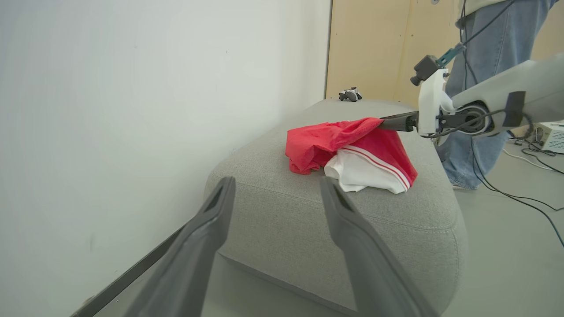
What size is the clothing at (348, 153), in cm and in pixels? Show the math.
Physical size ≈ 24.1 cm
Edge pixels: (285, 151), (407, 156)
Apparent size = sqrt((407 - 285)^2 + (156 - 151)^2) = 122 px
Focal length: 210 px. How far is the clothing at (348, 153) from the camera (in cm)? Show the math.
Distance = focal length * physical size / apparent size = 210 * 24.1 / 122 = 41.5 cm
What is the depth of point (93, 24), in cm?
44.6
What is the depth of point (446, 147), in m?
1.046
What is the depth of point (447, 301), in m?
0.360
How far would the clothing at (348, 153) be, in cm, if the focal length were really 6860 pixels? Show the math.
Distance = focal length * physical size / apparent size = 6860 * 24.1 / 122 = 1355.1 cm
